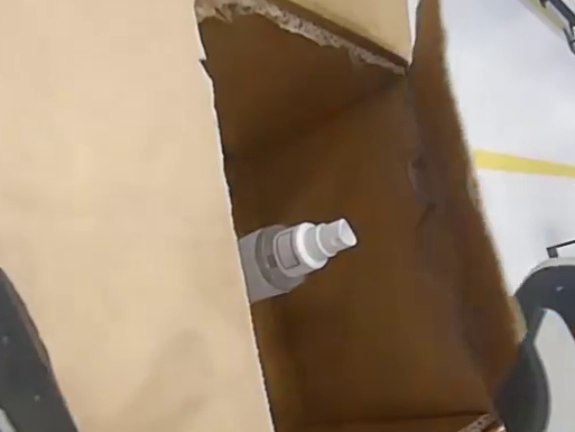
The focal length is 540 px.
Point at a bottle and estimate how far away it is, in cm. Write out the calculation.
Position in the image: (298, 250)
Edge pixels: (288, 225), (305, 277)
Apparent size = √((305 - 288)² + (277 - 225)²) = 55 px
Actual size ≈ 2.9 cm
Depth = focal length · actual size / apparent size = 540 · 2.9 / 55 = 28.5 cm
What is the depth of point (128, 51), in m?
0.181
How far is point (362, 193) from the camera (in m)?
0.382
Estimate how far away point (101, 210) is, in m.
0.162
